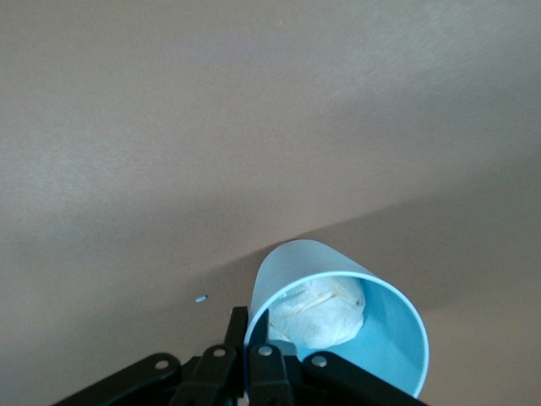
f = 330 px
Question: Range to the point at <356, 348>? [meters]
Answer: 0.170 m

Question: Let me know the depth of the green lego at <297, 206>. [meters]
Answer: I can't answer that: there isn't a green lego in the photo.

Question: How far is the point at <105, 233> to the paler blue cup at <292, 266>? [meters]
Answer: 0.126 m

